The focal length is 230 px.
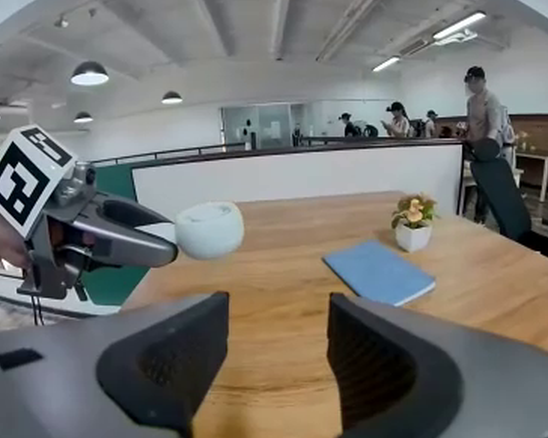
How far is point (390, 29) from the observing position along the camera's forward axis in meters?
3.609

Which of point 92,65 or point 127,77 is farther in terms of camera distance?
point 127,77

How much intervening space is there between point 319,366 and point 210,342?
26.8cm

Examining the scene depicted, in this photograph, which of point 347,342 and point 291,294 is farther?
point 291,294

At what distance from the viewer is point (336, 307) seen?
10.4 cm

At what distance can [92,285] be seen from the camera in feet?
4.238

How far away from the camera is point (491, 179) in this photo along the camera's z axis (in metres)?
0.954

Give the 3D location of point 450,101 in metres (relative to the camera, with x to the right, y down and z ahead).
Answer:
(4.193, -2.647, 4.052)

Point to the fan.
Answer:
(208, 229)

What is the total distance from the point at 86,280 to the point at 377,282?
1.690 metres

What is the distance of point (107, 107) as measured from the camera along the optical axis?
5.174 meters

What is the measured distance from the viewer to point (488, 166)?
982mm

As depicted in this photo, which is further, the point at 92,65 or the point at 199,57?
the point at 199,57

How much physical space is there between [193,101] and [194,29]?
1.880m

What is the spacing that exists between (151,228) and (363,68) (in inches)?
272.86

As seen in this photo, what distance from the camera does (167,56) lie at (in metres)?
4.478

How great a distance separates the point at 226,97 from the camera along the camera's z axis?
5362mm

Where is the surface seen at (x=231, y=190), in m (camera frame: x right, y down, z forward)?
(-0.206, -0.134, 1.078)
